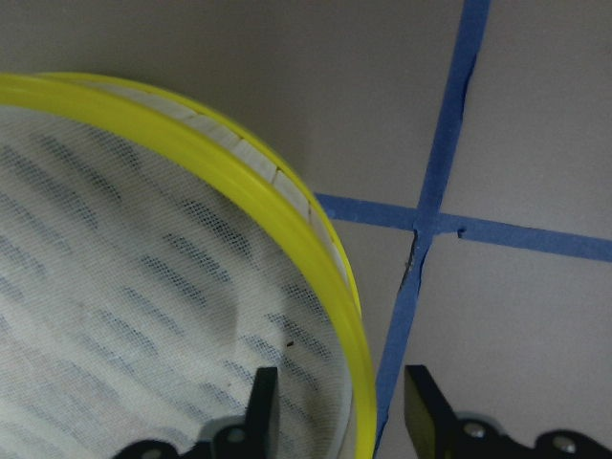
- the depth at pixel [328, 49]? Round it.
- 17 cm
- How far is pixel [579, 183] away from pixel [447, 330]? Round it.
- 8 cm
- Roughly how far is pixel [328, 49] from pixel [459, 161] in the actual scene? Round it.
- 7 cm
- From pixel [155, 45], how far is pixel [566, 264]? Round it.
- 19 cm
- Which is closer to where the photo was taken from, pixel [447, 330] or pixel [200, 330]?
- pixel [200, 330]
